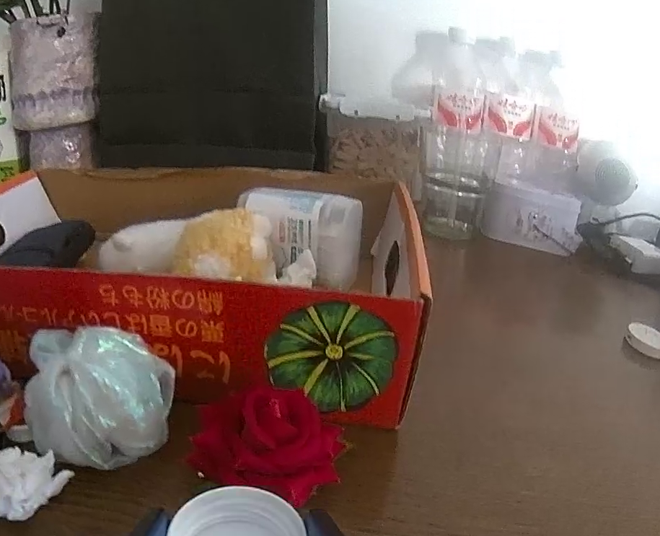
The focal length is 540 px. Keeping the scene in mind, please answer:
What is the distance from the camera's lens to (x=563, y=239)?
54.9 centimetres

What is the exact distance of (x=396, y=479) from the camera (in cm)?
22.3

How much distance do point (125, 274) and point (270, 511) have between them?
5.40 inches

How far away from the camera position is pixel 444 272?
0.461 m

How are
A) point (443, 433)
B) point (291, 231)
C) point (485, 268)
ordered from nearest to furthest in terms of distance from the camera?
1. point (443, 433)
2. point (291, 231)
3. point (485, 268)

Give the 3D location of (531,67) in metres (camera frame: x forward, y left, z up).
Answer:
(0.595, -0.250, 0.254)

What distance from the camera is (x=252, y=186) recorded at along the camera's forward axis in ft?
1.443

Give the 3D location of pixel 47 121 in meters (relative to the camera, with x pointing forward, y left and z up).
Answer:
(0.581, 0.331, 0.198)

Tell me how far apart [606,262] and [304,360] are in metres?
0.467

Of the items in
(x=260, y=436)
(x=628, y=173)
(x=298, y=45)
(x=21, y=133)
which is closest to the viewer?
(x=260, y=436)

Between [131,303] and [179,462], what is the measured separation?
75mm

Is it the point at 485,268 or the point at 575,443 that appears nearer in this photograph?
the point at 575,443

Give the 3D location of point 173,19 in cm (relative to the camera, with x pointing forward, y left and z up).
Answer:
(54.5, 15.9, 28.9)

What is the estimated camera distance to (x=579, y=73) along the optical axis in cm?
60.3

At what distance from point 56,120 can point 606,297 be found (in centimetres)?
63.2

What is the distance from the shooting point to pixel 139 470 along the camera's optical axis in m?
0.208

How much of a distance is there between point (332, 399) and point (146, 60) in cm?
48.4

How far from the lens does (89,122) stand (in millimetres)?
617

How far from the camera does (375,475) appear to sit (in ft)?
0.736

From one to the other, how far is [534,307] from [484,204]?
0.175m

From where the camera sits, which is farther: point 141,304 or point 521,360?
point 521,360

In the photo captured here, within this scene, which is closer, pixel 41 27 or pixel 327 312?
pixel 327 312

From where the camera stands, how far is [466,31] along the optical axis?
58.0 centimetres
